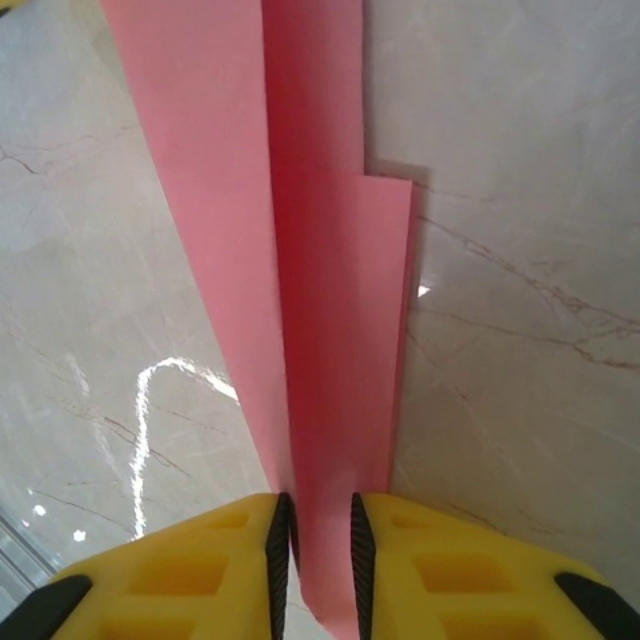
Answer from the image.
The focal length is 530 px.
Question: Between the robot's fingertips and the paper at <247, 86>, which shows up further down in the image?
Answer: the robot's fingertips

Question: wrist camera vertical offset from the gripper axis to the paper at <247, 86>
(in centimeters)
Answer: up by 7.0 centimetres

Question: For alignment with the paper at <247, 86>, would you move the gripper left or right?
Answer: left

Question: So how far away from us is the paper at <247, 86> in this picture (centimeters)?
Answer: about 7.9 centimetres

